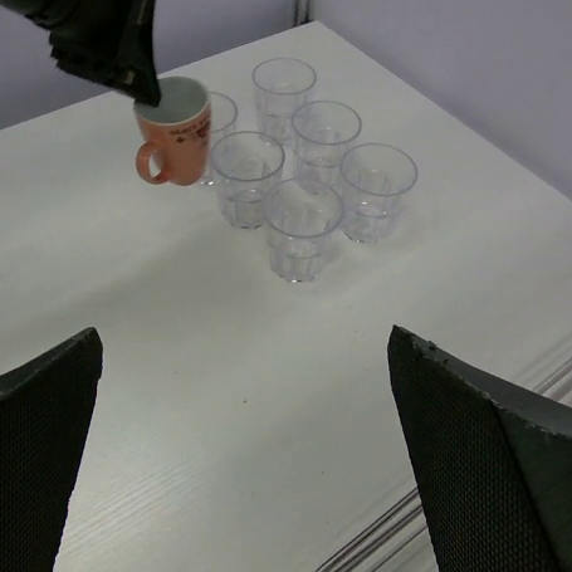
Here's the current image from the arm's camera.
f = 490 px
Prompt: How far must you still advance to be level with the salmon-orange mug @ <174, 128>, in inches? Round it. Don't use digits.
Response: eleven inches

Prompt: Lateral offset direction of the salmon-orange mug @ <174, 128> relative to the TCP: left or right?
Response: left

